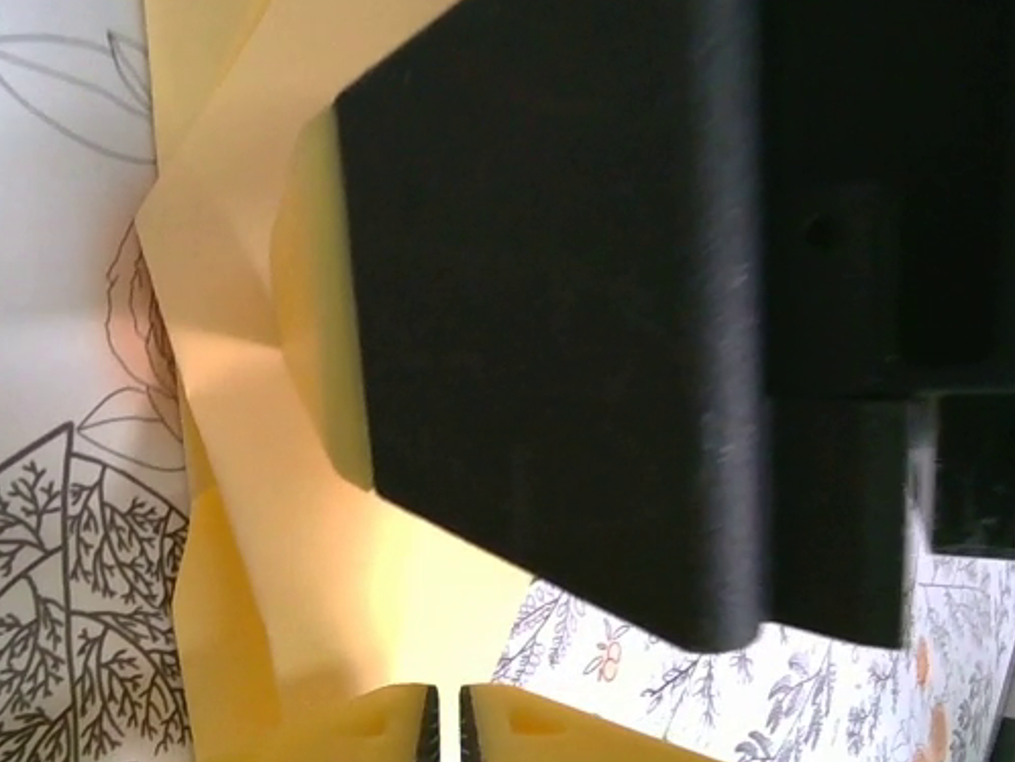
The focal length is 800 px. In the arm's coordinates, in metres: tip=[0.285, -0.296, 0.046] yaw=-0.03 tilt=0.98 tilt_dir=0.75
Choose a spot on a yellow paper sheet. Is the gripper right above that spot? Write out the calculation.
Yellow paper sheet: at (367, 597)
Where the gripper would land: (300, 692)
Gap right in the image ≈ 0.011 m
Gap up in the image ≈ 0.013 m
Image right, in the arm's axes = (cos(yaw), sin(yaw)) = (cos(-0.03), sin(-0.03)) = (1.000, -0.030)
Image up, in the arm's axes = (-sin(yaw), cos(yaw)) = (0.030, 1.000)
Move = gap right × image right + gap up × image up = 0.011 × (1.000, -0.030) + 0.013 × (0.030, 1.000) = (0.011, 0.013) m
New position = tip + move = (0.285, -0.296) + (0.011, 0.013) = (0.296, -0.283) m
Distance to move = √(0.011² + 0.013²) = 0.017 m
Lined up (within 0.02 m)? 0.017 < 0.02, so yes
